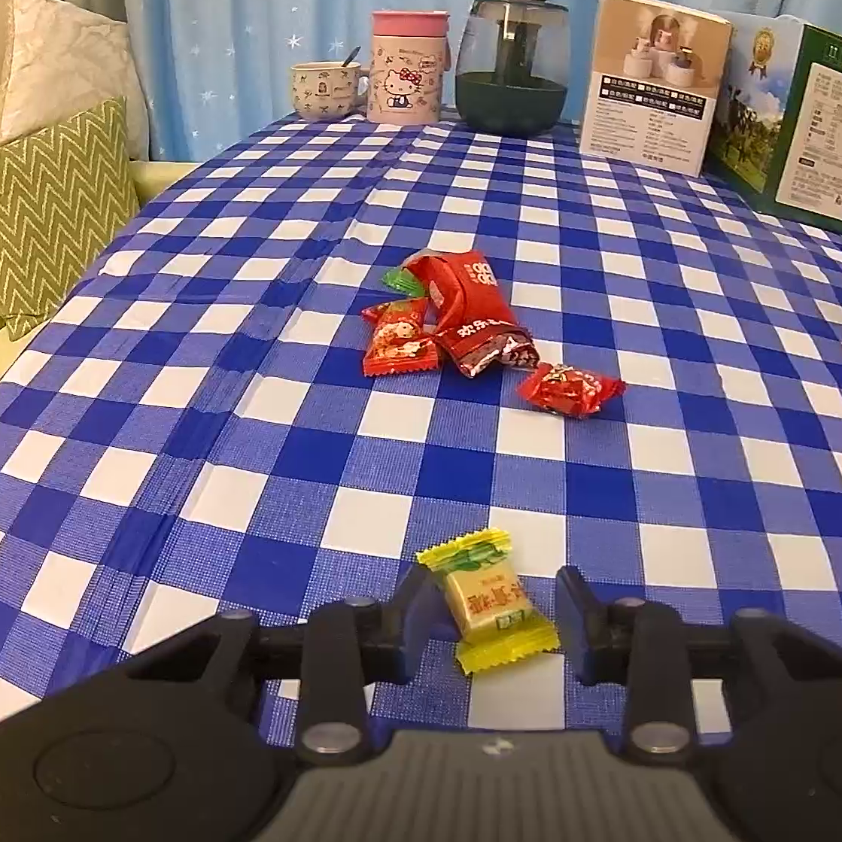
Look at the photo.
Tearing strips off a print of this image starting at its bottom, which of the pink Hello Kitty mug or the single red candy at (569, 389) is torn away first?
The single red candy
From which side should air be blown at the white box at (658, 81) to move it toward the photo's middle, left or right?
Right
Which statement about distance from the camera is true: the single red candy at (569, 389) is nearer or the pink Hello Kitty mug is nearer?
The single red candy is nearer
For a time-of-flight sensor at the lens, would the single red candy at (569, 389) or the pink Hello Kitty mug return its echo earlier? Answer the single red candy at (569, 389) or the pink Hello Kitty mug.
The single red candy
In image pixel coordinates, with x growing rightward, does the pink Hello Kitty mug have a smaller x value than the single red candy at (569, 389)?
Yes
